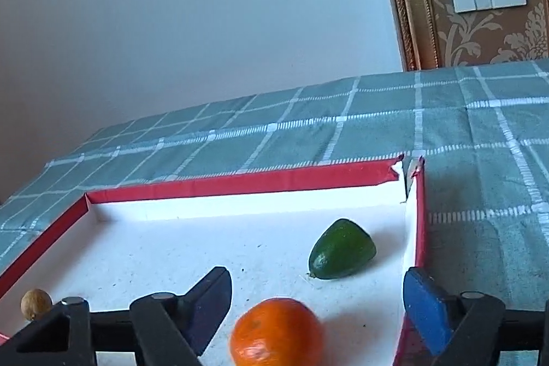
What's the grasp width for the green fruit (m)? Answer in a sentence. The green fruit is roughly 0.039 m across.
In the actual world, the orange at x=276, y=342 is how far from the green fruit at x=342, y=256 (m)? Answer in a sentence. Measured in 3D, the distance from the orange to the green fruit is 0.076 m.
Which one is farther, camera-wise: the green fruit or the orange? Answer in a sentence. Looking at the green fruit and the orange, the one further back is the green fruit.
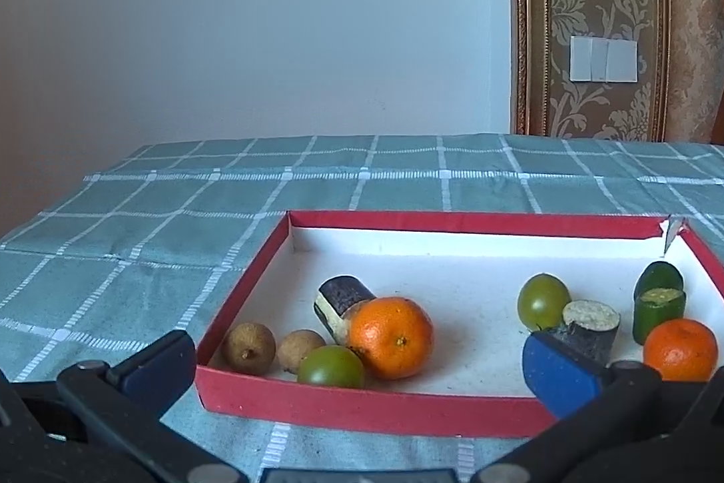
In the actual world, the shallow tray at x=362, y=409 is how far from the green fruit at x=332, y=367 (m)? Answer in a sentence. Measured in 3D, the distance from the shallow tray to the green fruit is 0.025 m.
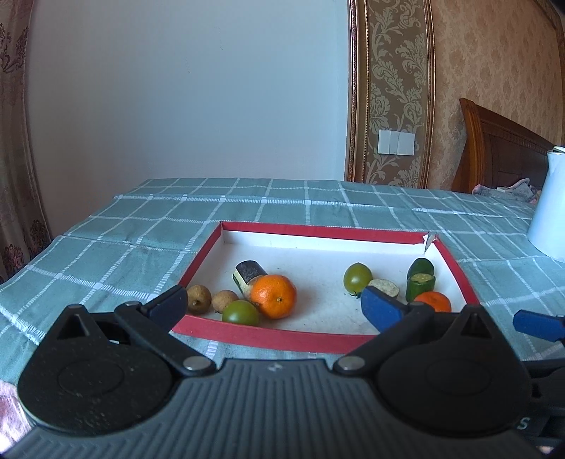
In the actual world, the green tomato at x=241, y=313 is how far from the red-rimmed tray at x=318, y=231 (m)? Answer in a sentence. Measured in 3D, the distance from the green tomato to the red-rimmed tray is 0.185 m.
